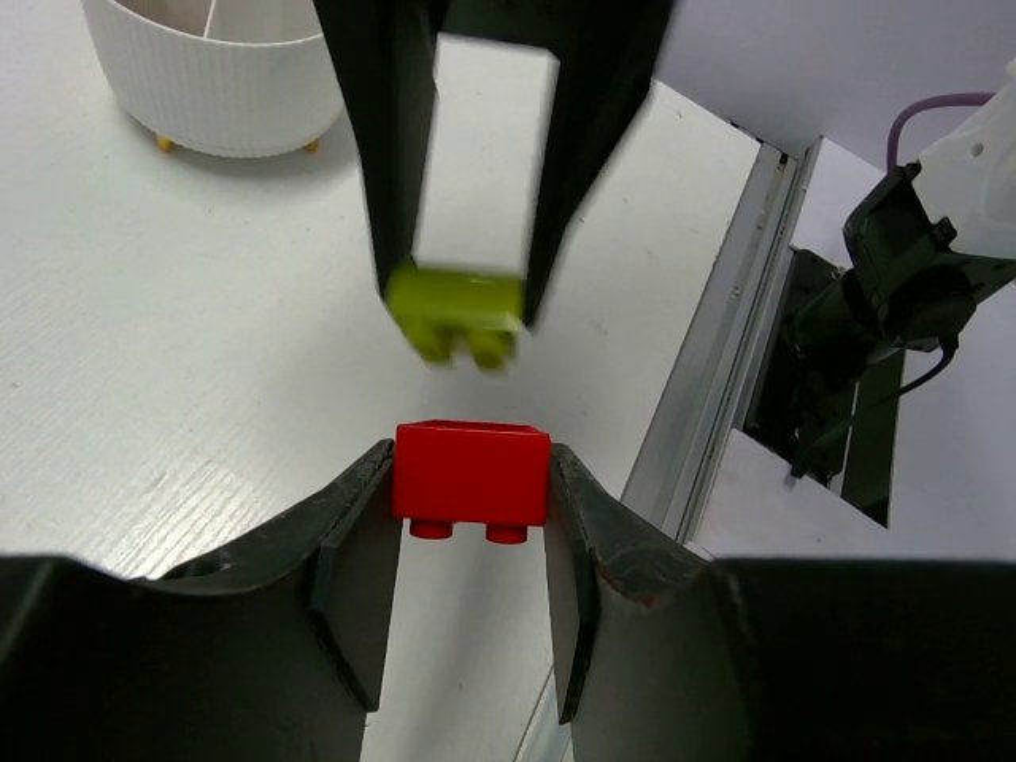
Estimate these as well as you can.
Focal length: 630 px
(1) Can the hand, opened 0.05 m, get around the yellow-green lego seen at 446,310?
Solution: Yes.
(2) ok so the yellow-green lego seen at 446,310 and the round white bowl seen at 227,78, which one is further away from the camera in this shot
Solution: round white bowl
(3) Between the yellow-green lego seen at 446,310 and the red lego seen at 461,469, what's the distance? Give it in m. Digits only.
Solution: 0.041
